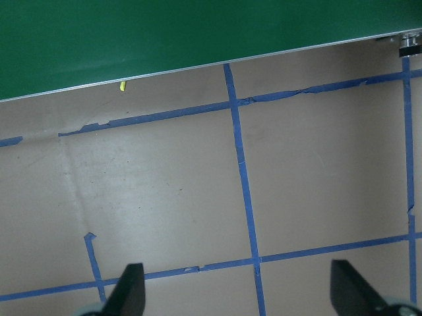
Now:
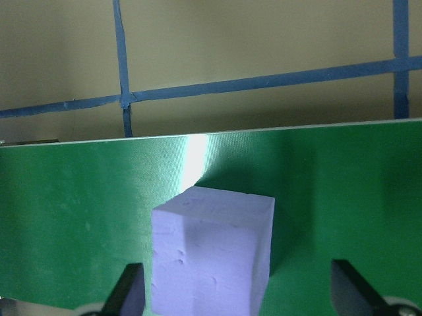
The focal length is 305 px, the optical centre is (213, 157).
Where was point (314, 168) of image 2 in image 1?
out of view
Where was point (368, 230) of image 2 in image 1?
out of view
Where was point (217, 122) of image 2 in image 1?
out of view
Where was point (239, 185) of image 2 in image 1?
out of view
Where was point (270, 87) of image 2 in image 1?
out of view
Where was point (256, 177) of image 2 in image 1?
out of view
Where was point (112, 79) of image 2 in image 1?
out of view
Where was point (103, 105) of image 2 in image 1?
out of view
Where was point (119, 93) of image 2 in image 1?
out of view
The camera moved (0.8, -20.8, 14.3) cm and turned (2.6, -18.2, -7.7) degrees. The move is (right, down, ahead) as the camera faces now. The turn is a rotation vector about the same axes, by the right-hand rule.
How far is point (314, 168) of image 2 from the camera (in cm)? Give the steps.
In image 1: out of view, so can't triangulate
Depth by eye ≈ 19.0 cm
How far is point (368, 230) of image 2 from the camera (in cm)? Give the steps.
In image 1: out of view, so can't triangulate
Depth by eye ≈ 18.5 cm
